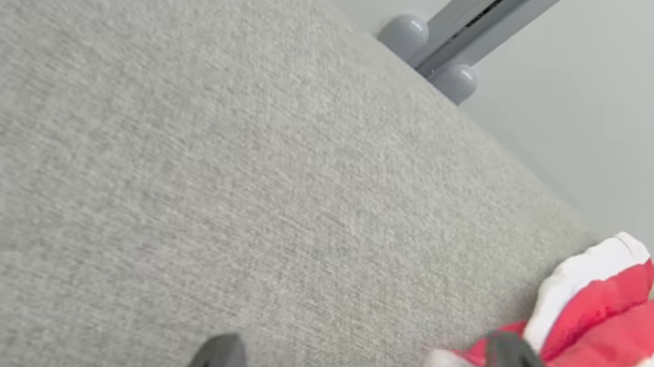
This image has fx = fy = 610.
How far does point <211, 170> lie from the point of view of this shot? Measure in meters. 0.160 m
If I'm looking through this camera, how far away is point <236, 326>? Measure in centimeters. 13.8 cm
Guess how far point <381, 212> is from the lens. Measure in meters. 0.201 m
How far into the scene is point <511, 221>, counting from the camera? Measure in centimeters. 26.7 cm
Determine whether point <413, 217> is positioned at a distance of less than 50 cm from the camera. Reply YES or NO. YES
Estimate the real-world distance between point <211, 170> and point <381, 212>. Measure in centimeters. 6.3 cm
